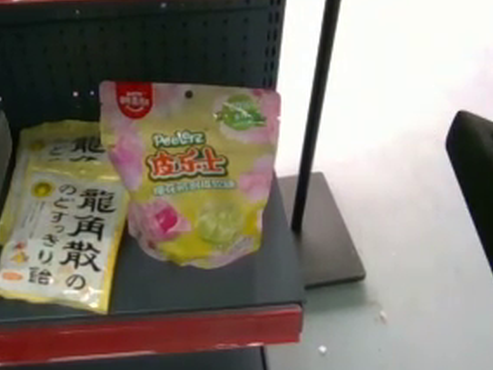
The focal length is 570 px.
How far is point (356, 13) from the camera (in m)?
1.788
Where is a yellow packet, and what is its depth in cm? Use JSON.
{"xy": [190, 134], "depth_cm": 54.7}
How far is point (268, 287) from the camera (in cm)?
62.2
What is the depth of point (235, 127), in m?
0.535
